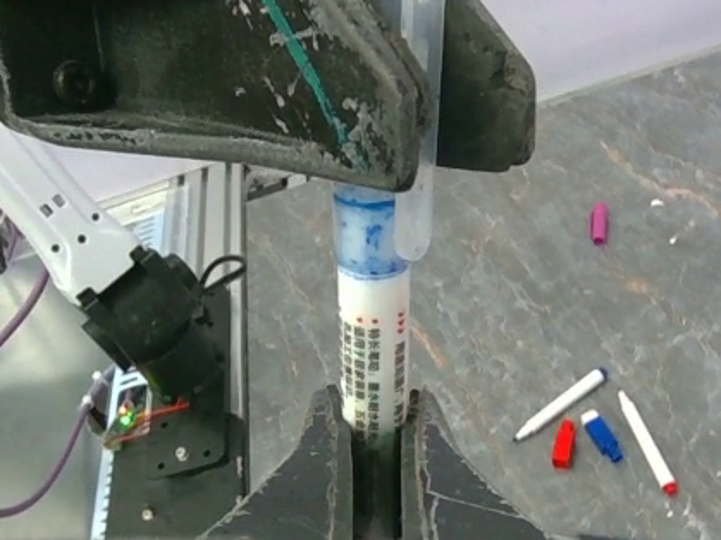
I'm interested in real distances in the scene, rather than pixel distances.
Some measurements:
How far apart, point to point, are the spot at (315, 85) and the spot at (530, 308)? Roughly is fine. 53 centimeters
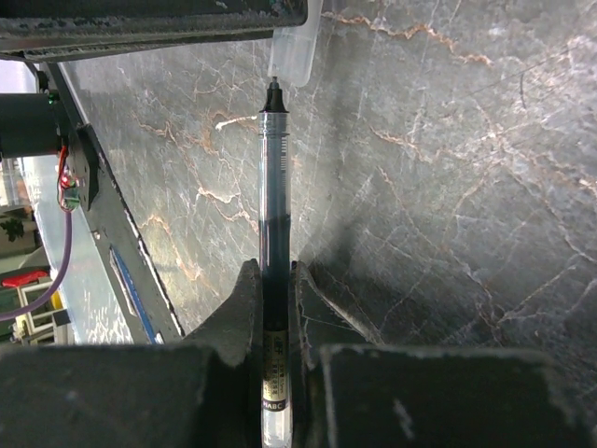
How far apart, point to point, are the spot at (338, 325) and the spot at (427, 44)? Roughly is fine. 7 centimeters
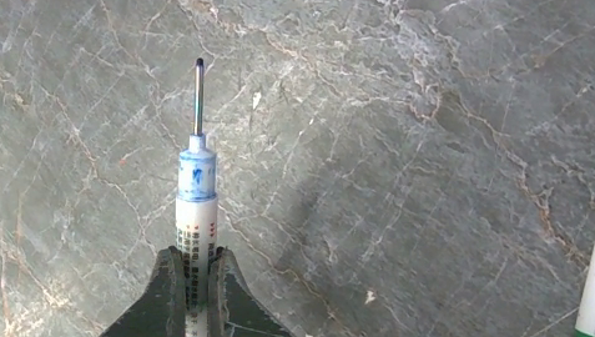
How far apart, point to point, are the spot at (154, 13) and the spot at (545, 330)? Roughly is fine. 16 centimeters
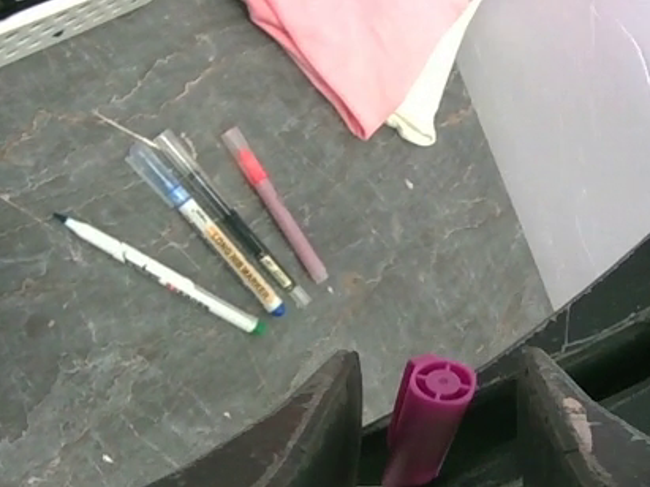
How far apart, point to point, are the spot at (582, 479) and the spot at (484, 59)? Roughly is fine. 70 centimeters
